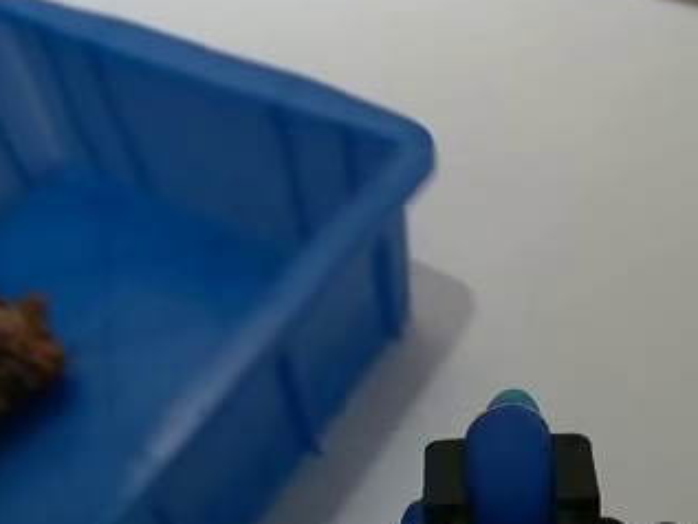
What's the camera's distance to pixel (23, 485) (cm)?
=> Roughly 26.3 centimetres
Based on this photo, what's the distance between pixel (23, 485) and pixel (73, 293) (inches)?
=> Roughly 2.8 inches
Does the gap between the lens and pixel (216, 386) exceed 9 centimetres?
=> Yep
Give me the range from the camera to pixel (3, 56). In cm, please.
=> Roughly 31.7 centimetres
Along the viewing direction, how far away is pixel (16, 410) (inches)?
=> Roughly 11.0 inches
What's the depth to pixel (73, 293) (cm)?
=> Roughly 31.0 centimetres
